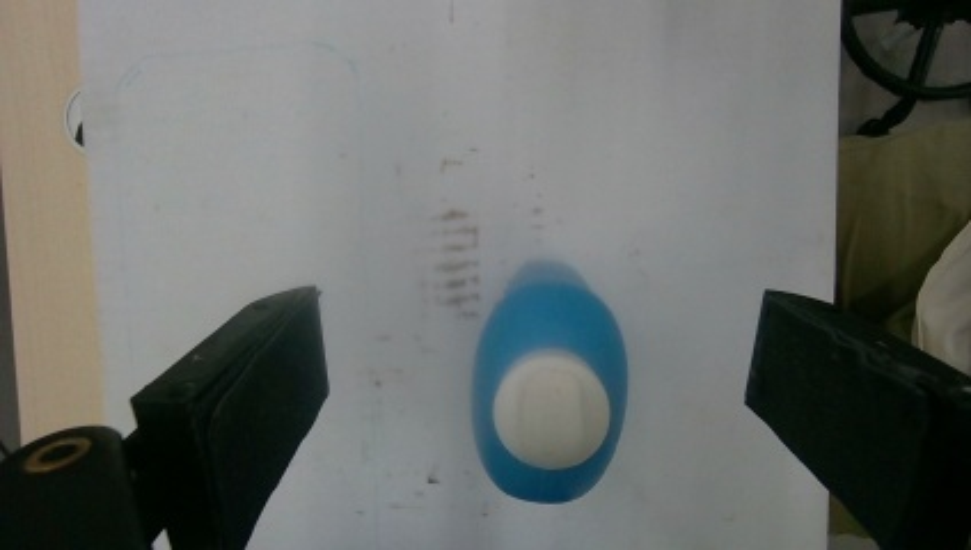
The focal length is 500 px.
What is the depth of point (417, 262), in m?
0.333
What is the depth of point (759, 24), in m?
0.303
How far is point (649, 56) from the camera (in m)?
0.311
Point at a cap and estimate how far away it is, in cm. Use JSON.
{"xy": [550, 409], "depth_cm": 13.1}
